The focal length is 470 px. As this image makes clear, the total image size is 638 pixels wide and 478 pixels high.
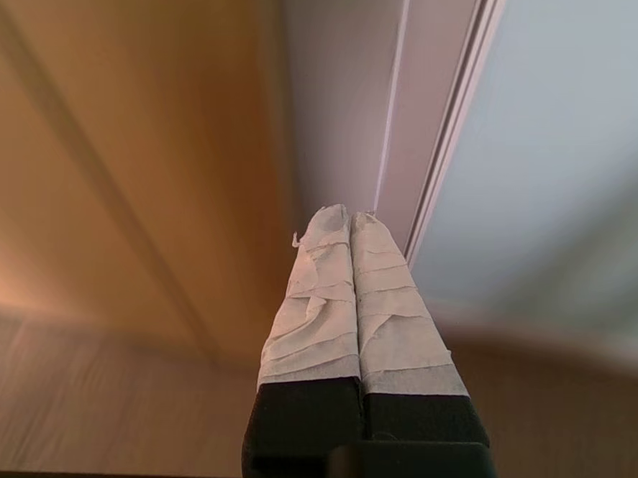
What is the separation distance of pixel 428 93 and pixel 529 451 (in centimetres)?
68.4

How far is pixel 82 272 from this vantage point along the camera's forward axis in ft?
2.061

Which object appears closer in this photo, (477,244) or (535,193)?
(535,193)

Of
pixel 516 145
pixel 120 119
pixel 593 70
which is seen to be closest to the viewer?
pixel 120 119

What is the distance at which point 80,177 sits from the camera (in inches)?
16.53

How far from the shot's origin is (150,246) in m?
0.518

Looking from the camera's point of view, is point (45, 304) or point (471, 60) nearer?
point (471, 60)

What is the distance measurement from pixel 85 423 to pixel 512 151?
0.814 m

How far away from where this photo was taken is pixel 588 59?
40.3cm

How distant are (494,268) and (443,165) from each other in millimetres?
273

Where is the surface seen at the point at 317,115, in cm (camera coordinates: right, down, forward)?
(-0.2, -11.7, 44.7)

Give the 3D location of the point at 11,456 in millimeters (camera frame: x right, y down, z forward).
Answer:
(-535, 380, 785)

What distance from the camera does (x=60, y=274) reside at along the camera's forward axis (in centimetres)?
64.9

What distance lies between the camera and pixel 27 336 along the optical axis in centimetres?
89.3

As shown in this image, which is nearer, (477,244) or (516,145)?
(516,145)

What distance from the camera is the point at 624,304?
698 millimetres

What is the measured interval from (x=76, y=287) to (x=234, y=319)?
0.245 meters

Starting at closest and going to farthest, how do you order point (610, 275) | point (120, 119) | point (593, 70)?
point (120, 119)
point (593, 70)
point (610, 275)

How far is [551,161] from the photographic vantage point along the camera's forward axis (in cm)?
50.7

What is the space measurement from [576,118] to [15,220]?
23.78 inches

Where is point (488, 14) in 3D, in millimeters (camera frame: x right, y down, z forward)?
(123, -163, 346)

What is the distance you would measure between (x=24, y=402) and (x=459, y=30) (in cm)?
92.4

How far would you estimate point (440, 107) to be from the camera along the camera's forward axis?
16.56 inches
